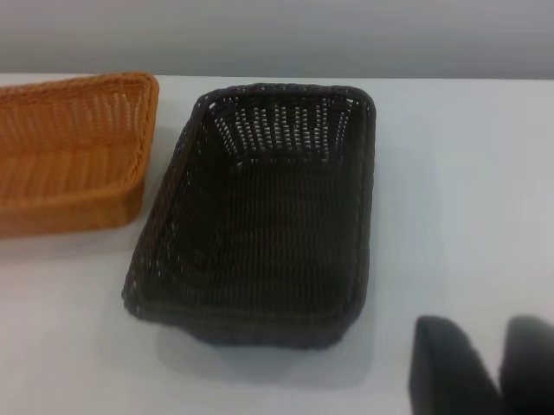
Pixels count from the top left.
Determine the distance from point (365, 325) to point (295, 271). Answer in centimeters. 8.4
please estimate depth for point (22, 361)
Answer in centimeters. 48.5
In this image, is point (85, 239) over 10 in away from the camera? Yes
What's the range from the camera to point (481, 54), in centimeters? 71.5
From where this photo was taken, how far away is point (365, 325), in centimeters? 47.5
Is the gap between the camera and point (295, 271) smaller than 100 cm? Yes
